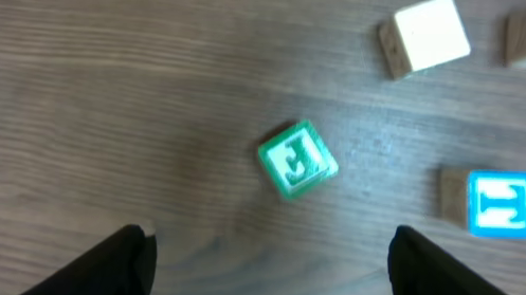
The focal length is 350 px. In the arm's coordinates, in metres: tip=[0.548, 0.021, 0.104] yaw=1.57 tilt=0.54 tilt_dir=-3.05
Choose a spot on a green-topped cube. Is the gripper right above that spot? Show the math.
Green-topped cube: pixel (298, 163)
Spot straight below the gripper: (267, 197)
Error right in the image ≈ 0.017 m
Error up in the image ≈ 0.020 m
Image right, in the arm's axes = (cos(yaw), sin(yaw)) = (cos(1.57), sin(1.57)) = (0.001, 1.000)
Image up, in the arm's axes = (-sin(yaw), cos(yaw)) = (-1.000, 0.001)
Move = error right × image right + error up × image up = 0.017 × (0.001, 1.000) + 0.020 × (-1.000, 0.001) = (-0.020, 0.017) m
Target = tip + move = (0.548, 0.021) + (-0.020, 0.017) = (0.528, 0.038) m
Distance to move = √((-0.020)² + 0.017²) = 0.026 m
Lined up (within 0.02 m)? 0.026 ≥ 0.02, so no
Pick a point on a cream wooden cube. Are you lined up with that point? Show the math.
Cream wooden cube: pixel (423, 38)
Spot straight below the gripper: (267, 197)
Error right in the image ≈ 0.078 m
Error up in the image ≈ 0.082 m
Image right, in the arm's axes = (cos(yaw), sin(yaw)) = (cos(1.57), sin(1.57)) = (0.001, 1.000)
Image up, in the arm's axes = (-sin(yaw), cos(yaw)) = (-1.000, 0.001)
Move = error right × image right + error up × image up = 0.078 × (0.001, 1.000) + 0.082 × (-1.000, 0.001) = (-0.082, 0.078) m
Target = tip + move = (0.548, 0.021) + (-0.082, 0.078) = (0.466, 0.099) m
Distance to move = √((-0.082)² + 0.078²) = 0.113 m
Lined up (within 0.02 m)? 0.113 ≥ 0.02, so no
